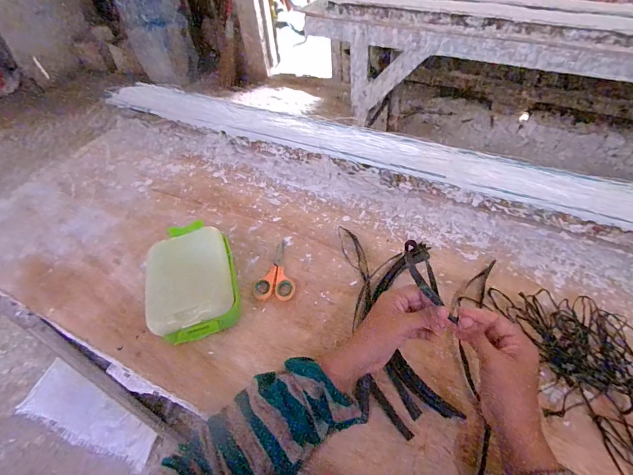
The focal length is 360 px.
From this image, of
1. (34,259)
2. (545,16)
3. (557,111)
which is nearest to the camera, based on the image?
(34,259)

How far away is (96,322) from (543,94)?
2.568 m

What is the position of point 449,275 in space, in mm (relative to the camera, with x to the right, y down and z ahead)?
(203, 58, 551)

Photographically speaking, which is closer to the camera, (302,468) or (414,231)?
(302,468)

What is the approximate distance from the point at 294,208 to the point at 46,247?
1.476 feet

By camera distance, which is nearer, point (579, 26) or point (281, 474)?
point (281, 474)

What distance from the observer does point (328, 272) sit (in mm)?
569

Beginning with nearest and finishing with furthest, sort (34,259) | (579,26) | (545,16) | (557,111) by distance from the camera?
(34,259) → (579,26) → (545,16) → (557,111)

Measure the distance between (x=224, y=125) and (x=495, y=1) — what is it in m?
1.160

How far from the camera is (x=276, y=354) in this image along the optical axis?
0.481 metres

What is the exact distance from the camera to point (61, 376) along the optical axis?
1.289 meters

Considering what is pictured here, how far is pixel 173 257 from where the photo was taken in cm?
51.2

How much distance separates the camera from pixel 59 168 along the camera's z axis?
0.786 m

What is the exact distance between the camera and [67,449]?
115.8 cm

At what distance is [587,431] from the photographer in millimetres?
400

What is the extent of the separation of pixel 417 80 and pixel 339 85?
24.02 inches

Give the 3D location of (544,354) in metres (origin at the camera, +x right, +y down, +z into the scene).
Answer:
(0.285, 0.146, 0.452)

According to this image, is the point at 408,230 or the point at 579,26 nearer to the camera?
the point at 408,230

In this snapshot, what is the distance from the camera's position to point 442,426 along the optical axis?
16.06 inches

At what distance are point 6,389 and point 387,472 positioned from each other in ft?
5.082

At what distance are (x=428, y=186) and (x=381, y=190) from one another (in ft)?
0.274

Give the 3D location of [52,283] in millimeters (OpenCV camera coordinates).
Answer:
(-427, 74, 583)

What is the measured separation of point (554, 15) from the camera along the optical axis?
1188 mm
